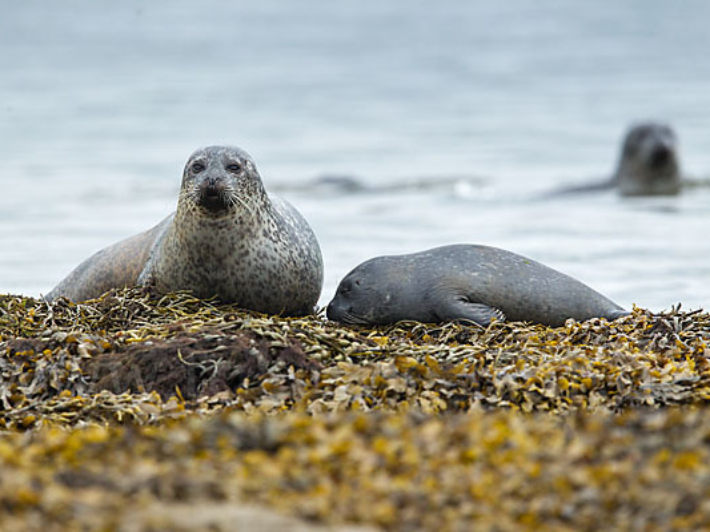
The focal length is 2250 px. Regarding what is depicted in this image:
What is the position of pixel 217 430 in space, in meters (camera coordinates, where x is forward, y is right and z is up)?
(5.90, -0.36, -0.43)

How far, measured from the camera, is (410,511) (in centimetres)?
517

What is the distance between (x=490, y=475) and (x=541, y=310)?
251 inches

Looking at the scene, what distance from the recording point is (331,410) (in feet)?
28.1

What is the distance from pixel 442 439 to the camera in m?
5.84

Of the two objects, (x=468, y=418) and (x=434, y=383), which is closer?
(x=468, y=418)

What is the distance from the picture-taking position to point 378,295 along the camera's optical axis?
11767mm

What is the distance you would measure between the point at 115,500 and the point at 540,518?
3.19 ft

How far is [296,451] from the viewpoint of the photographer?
5.70 metres

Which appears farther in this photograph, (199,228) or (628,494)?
(199,228)

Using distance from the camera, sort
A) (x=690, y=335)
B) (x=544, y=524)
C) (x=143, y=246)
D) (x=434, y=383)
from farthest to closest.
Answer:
(x=143, y=246) > (x=690, y=335) > (x=434, y=383) > (x=544, y=524)

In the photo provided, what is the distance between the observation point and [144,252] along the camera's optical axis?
1358 cm

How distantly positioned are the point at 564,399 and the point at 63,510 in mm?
4170

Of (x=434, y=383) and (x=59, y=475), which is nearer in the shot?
(x=59, y=475)

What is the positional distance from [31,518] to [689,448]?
1690 mm

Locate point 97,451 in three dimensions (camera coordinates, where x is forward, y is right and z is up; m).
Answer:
(5.75, -0.66, -0.48)

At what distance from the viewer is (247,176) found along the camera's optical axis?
38.5 feet

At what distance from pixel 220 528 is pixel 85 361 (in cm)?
493

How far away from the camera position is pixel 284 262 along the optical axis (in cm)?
1194

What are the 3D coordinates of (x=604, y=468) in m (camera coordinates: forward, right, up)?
(5.47, 0.61, -0.49)

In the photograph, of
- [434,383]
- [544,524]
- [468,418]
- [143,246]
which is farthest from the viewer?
[143,246]

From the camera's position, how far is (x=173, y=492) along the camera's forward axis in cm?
519

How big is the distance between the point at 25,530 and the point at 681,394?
4.50 m
